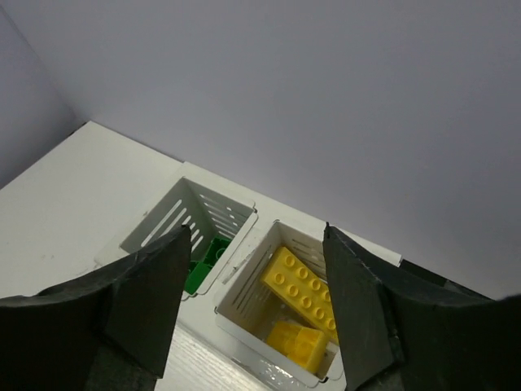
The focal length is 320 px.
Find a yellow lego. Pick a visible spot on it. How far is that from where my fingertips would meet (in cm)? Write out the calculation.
Where the fingertips would meet: at (255, 233), depth ≈ 14.9 cm
Yellow lego: at (286, 276), depth ≈ 24.5 cm
Forward = object depth - fingertip depth = 24.5 - 14.9 = 9.6 cm
Right of the fingertips ≈ 2.1 cm
Down from the fingertips ≈ 4.5 cm
Straight-line distance = √(forward² + right² + down²) = √(9.6² + 2.1² + 4.5²) = 10.8 cm
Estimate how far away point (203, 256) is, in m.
0.340
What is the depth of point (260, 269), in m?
0.237
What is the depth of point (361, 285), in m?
0.088
